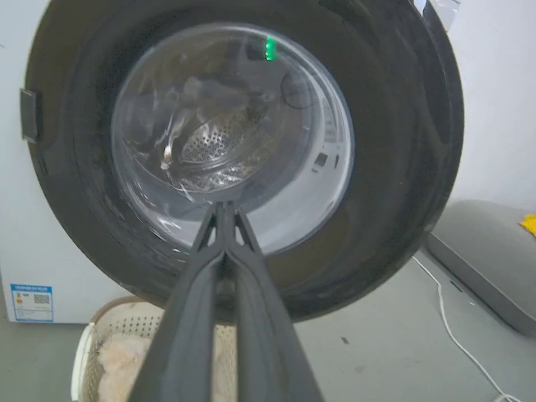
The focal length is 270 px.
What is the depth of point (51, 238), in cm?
43.9
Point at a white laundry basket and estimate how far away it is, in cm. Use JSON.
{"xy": [128, 316], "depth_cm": 51.3}
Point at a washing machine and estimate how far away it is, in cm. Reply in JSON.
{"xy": [97, 126], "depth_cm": 36.5}
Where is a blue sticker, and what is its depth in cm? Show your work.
Position in the image: (30, 296)
Edge pixels: (13, 303), (52, 303)
Apparent size = 52 − 13 = 39 px
Real size ≈ 7.0 cm
Depth = focal length × real size / apparent size = 270 × 7.0 / 39 = 48.5 cm
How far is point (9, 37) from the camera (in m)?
0.293
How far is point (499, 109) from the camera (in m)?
1.123
